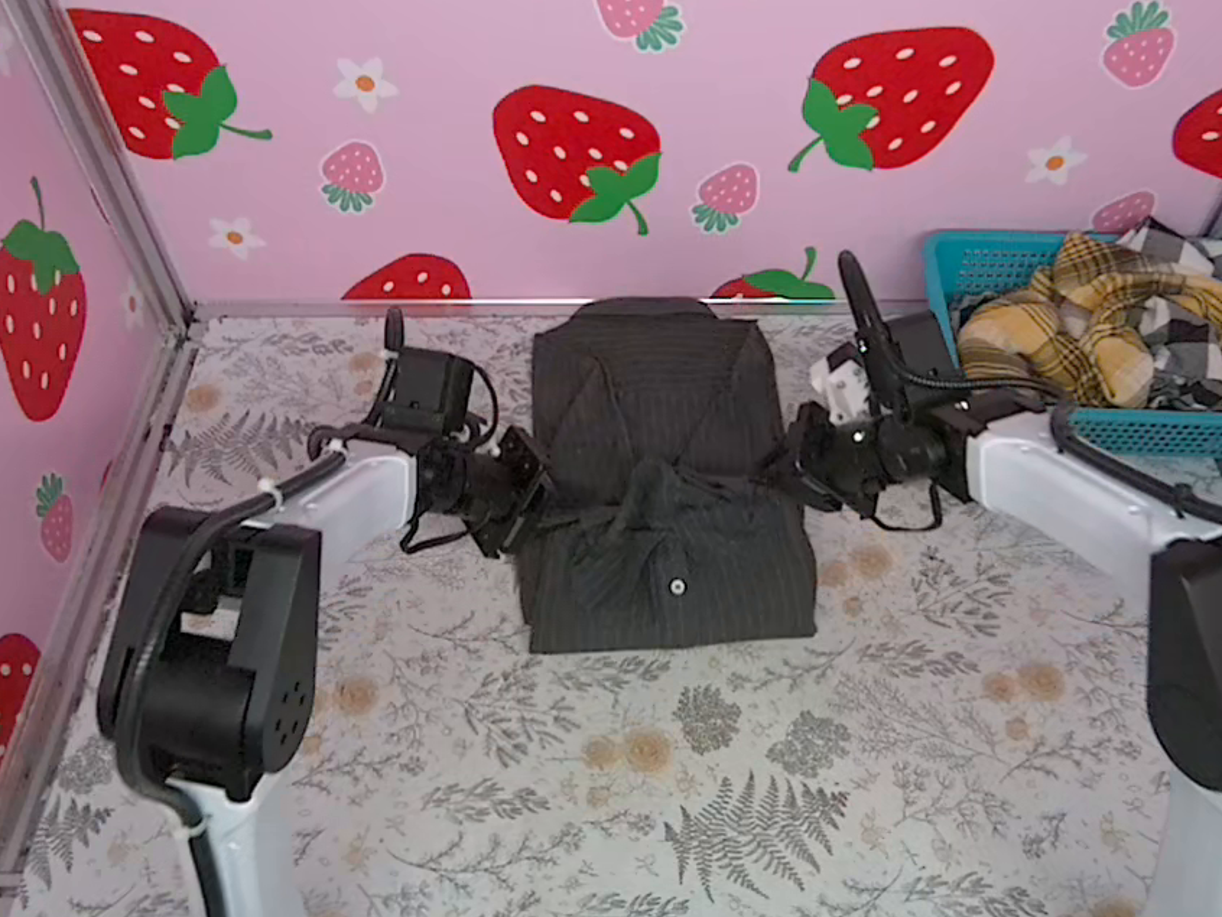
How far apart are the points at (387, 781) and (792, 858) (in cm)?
34.0
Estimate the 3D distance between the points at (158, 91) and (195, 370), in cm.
30.5
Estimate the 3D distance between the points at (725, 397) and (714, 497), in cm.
21.7
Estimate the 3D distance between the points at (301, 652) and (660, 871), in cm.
42.4
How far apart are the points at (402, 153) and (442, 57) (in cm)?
12.4
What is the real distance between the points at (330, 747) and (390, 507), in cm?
30.7
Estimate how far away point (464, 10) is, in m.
0.993
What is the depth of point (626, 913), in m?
0.820
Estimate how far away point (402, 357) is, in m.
0.826
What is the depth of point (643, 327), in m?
1.188
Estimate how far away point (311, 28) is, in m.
1.001
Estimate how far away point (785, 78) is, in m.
1.054
